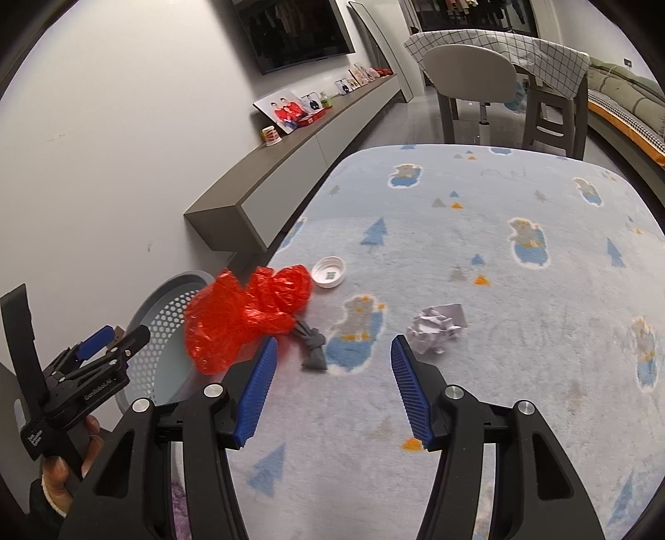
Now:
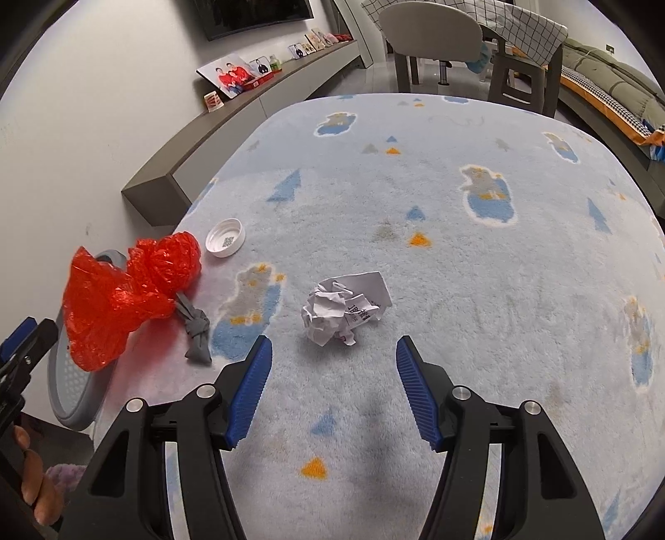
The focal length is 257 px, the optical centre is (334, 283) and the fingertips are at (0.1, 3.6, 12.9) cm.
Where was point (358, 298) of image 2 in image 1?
[448, 320]
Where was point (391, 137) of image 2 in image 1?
[453, 192]
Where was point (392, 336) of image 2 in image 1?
[465, 348]
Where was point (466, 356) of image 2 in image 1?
[514, 361]
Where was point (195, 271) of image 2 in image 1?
[307, 297]
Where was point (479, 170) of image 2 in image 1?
[522, 222]
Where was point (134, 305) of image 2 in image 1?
[264, 321]
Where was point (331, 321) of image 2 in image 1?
[431, 336]
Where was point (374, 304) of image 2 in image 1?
[456, 325]
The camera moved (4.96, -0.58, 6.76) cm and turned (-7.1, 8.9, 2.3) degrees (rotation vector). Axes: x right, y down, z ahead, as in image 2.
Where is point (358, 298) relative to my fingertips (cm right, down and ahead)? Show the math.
In image 1: (448, 320)
Lens distortion: too large to triangulate
Estimated depth ≈ 13.9 cm
Right of the camera = (x − centre x) × depth / focal length = (358 − 334) × 13.9 / 257 = 1.3 cm
Down from the camera = (y − centre y) × depth / focal length = (298 − 283) × 13.9 / 257 = 0.8 cm
Offset = (right, down, depth) − fingertips = (1.3, 0.8, 13.9) − (0.1, 3.6, 12.9) = (1.2, -2.8, 1.0) cm
Between the fingers? no
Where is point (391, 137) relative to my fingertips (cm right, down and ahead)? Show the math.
In image 1: (453, 192)
Lens distortion: too large to triangulate
Estimated depth ≈ 27.3 cm
Right of the camera ≈ 7.0 cm
Down from the camera ≈ -18.0 cm
Offset = (right, down, depth) − fingertips = (7.0, -18.0, 27.3) − (0.1, 3.6, 12.9) = (6.9, -21.6, 14.4) cm
Between the fingers? no
